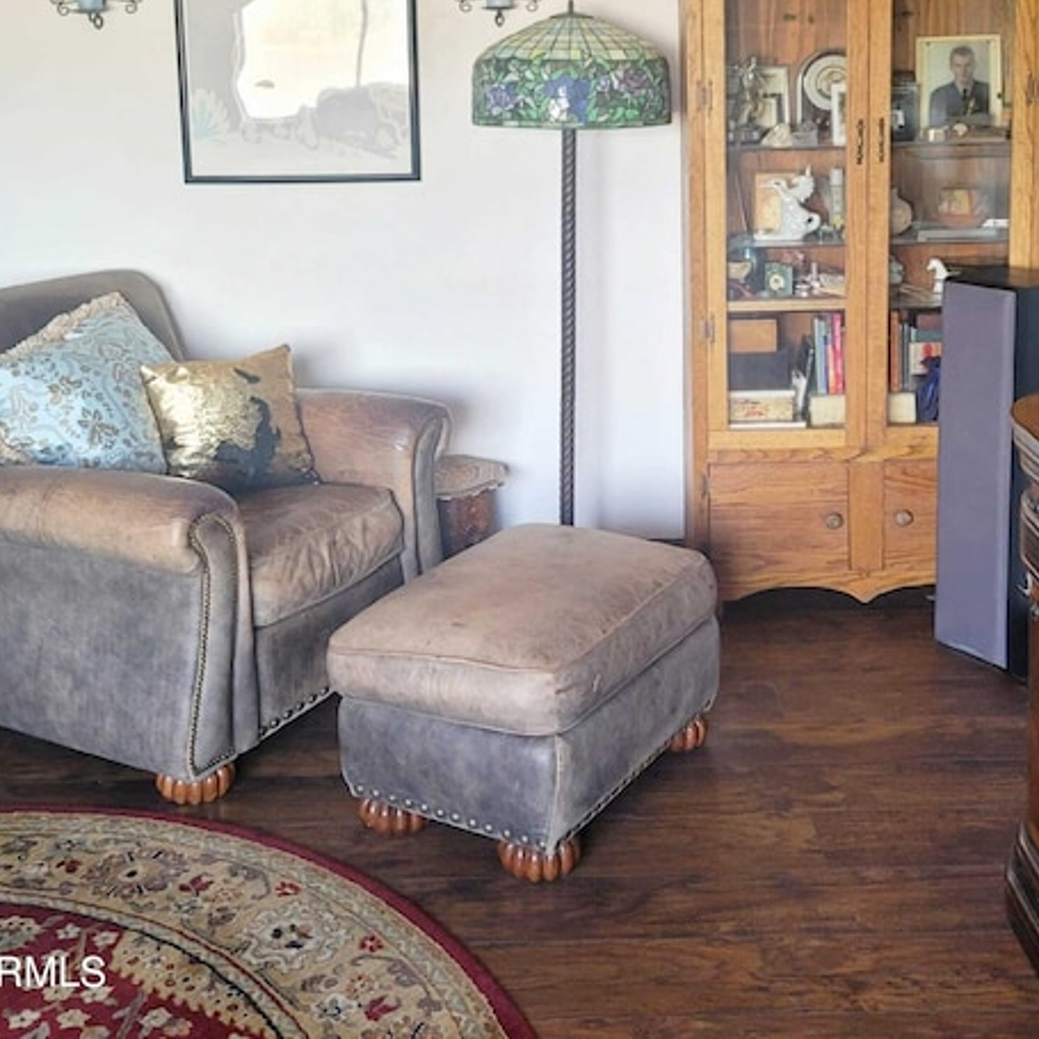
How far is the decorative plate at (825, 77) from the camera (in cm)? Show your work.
Opposite edges: (823, 51), (823, 110)
Real size ≈ 14.5 cm
Size in pixels = 110 - 51 = 59 px
Focal length ≈ 1540 px
Distance from the camera = focal length · real size / size in pixels = 1540 · 14.5 / 59 = 378.5 cm
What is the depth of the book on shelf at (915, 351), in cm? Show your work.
Opposite edges: (915, 310), (914, 393)
Real size ≈ 20.9 cm
Size in pixels = √((915 - 914)² + (393 - 310)²) = 83 px
Distance from the camera = focal length · real size / size in pixels = 1540 · 20.9 / 83 = 387.8 cm
